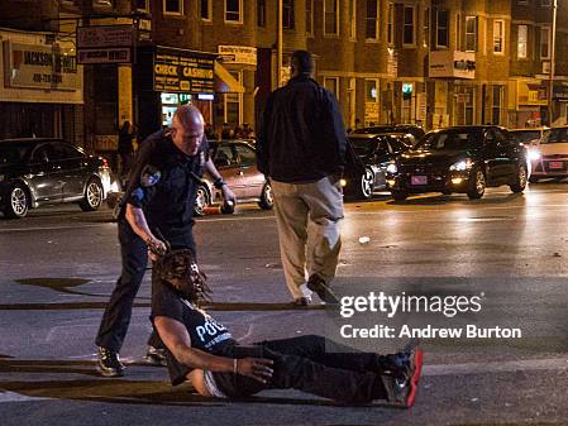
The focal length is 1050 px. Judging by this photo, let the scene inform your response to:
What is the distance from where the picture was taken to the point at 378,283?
402 inches

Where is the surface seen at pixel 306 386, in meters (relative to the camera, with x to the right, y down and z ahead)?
(0.12, 0.92, 5.57)

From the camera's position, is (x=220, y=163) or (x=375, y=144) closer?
(x=220, y=163)

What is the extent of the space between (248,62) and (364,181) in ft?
51.6

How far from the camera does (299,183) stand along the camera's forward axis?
8926 millimetres

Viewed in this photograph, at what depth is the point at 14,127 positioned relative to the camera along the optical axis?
99.5ft

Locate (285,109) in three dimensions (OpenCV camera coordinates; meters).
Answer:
(0.01, -0.88, 8.92)

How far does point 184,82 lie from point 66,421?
30187 millimetres

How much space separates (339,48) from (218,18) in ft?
27.9

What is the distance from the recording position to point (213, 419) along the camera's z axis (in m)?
5.73

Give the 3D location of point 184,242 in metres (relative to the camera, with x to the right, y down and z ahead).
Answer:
(-0.67, 0.19, 6.97)

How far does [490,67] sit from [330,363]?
168ft

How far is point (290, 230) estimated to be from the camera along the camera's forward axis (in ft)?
29.6

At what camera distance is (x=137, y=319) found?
8.69m

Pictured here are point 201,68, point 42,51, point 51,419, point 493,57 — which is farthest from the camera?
point 493,57

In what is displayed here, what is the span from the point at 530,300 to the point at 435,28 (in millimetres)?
44038

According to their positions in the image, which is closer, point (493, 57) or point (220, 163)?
point (220, 163)

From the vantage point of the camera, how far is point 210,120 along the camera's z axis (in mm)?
37778

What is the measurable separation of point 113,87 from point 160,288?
28464 mm

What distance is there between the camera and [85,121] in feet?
108

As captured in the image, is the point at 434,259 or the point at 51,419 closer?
the point at 51,419

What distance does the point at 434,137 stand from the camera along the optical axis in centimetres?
2471

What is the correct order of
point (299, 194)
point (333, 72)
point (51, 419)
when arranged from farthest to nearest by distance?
1. point (333, 72)
2. point (299, 194)
3. point (51, 419)
